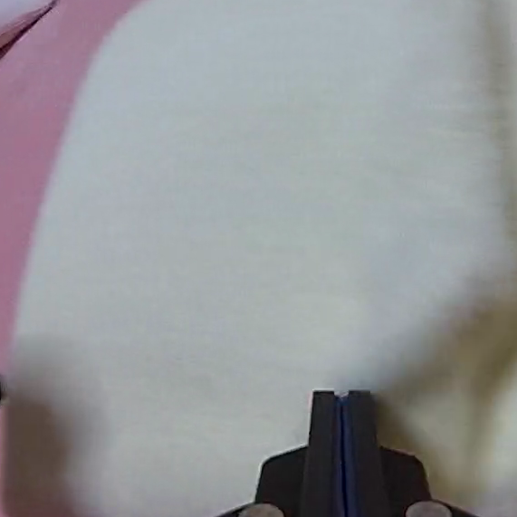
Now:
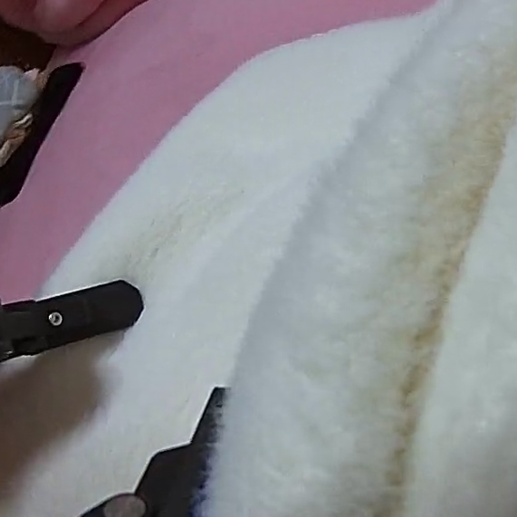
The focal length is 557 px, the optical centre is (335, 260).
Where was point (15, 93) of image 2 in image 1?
out of view
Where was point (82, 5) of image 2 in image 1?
out of view
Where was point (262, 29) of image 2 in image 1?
[3, 156]
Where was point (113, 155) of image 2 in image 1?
out of view
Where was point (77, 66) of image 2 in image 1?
out of view
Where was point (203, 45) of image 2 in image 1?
out of view
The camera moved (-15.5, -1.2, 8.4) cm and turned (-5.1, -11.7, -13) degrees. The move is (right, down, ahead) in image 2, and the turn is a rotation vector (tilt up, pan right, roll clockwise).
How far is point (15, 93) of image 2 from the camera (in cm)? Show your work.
Same point in image 1: out of view, so can't triangulate
Depth by eye ≈ 103.0 cm
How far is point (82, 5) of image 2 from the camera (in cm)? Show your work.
Same point in image 1: out of view, so can't triangulate
Depth by eye ≈ 108.9 cm
